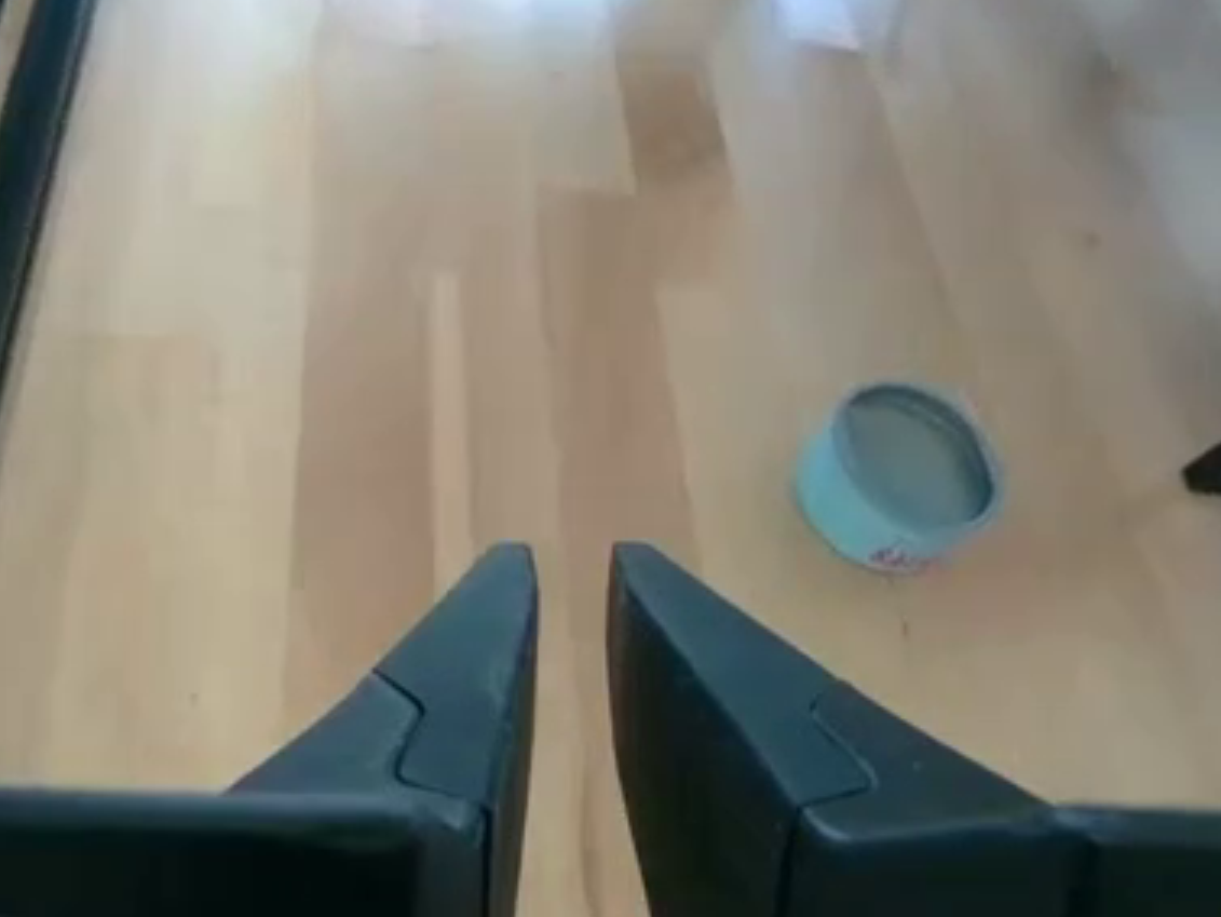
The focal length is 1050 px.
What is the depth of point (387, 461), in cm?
37.2
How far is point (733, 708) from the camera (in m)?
0.069
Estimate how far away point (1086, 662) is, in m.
0.381
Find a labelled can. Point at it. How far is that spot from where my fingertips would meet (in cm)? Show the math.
Where the fingertips would meet: at (567, 589), depth ≈ 11.0 cm
Labelled can: at (895, 481), depth ≈ 37.6 cm
Forward = object depth - fingertip depth = 37.6 - 11.0 = 26.6 cm
Right of the fingertips ≈ 14.3 cm
Down from the fingertips ≈ 0.8 cm
Total distance = sqrt(forward^2 + right^2 + down^2) = sqrt(26.6^2 + 14.3^2 + 0.8^2) = 30.2 cm
